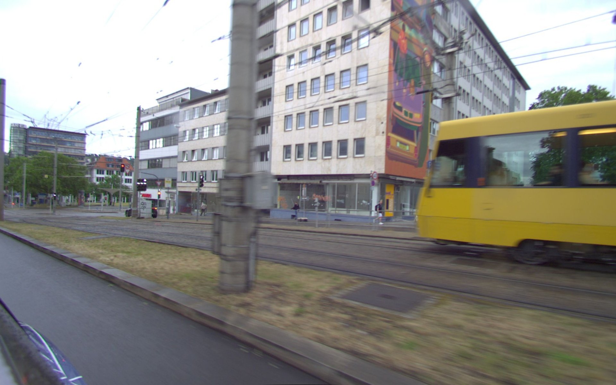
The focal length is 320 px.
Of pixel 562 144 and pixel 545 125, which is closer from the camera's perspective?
pixel 545 125

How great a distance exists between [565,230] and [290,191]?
90.0 ft

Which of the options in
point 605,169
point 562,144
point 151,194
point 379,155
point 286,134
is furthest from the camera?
point 151,194

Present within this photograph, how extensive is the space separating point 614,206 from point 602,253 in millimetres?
963

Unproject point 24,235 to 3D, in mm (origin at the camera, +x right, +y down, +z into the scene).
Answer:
(-11067, 1695, 12729)

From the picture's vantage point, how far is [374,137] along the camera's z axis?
2383cm

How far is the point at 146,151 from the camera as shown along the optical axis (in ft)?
171

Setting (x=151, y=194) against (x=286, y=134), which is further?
(x=151, y=194)

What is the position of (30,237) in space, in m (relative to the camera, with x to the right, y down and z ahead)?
(-10.08, 1.66, 11.82)

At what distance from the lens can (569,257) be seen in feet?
22.0

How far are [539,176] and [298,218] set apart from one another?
22819 mm

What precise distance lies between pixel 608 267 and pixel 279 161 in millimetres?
25716

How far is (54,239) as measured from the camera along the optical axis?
10951 millimetres

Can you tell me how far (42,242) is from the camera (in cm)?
1036

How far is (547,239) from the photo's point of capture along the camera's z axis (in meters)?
6.85

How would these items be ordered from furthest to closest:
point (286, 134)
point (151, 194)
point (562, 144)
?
1. point (151, 194)
2. point (286, 134)
3. point (562, 144)

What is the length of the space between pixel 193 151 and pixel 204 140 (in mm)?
2695

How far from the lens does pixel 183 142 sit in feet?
145

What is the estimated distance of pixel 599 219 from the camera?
6.21 metres

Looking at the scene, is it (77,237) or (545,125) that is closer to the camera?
(545,125)

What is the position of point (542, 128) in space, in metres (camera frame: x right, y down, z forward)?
(5.12, -1.31, 6.86)

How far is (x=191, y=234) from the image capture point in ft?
45.3

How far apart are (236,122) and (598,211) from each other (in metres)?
7.00
